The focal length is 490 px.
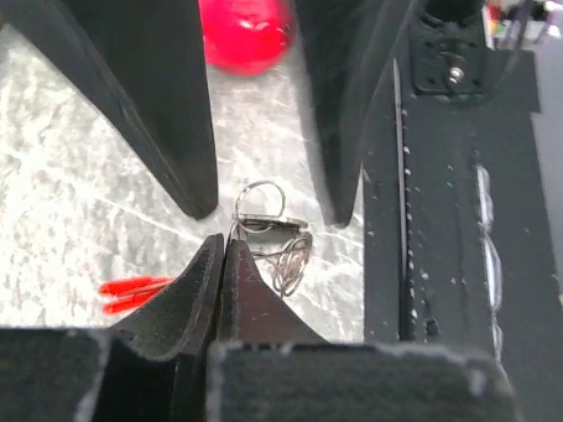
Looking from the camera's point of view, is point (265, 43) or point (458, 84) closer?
point (265, 43)

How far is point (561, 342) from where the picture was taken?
1.273ft

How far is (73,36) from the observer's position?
3.60 inches

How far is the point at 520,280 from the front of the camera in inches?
15.81

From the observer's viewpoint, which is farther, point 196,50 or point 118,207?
point 118,207

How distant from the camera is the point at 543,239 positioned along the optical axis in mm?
411

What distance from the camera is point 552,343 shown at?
38.8cm

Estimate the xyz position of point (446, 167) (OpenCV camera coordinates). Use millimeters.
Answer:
(143, -38, 431)

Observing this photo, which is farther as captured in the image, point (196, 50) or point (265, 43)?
point (265, 43)

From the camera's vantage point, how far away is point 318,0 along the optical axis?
9.5 centimetres

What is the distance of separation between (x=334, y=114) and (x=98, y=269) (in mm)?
359

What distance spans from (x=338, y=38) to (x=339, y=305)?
328 millimetres

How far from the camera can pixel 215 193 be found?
14.6cm

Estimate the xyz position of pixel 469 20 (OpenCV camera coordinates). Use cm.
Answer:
(17.6, -17.9, 45.9)

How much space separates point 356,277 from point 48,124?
0.319 metres

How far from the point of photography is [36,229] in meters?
0.416

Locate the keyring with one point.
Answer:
(261, 197)

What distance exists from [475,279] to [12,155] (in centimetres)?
42.5
